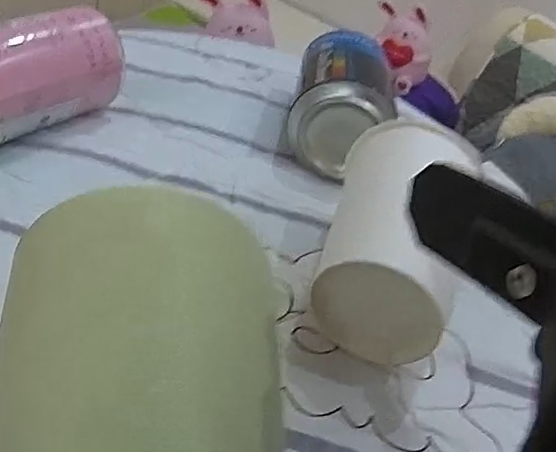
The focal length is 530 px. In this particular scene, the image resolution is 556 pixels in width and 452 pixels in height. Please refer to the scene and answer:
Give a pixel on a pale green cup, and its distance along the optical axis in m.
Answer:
(132, 428), 0.090 m

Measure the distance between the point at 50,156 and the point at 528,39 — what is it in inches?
38.53

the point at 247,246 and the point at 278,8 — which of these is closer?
the point at 247,246

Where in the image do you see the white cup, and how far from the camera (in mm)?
[389, 257], 181 mm

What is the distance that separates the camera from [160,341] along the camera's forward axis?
10.3 centimetres

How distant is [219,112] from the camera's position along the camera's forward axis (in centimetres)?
34.2

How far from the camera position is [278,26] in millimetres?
1413

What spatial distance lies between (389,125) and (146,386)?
0.178 meters

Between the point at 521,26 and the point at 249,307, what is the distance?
3.503 feet

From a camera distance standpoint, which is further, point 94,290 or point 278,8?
point 278,8

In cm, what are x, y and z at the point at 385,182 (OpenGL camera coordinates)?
(4.4, 1.9, -21.2)

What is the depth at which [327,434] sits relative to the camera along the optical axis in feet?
0.572

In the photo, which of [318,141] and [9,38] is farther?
[318,141]

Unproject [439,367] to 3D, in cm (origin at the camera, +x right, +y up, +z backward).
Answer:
(7.1, -5.6, -21.4)

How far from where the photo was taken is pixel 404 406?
194 mm

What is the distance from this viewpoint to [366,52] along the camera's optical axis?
13.10 inches

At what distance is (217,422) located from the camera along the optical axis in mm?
99

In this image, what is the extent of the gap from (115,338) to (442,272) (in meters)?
0.123

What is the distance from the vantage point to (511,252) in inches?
3.27
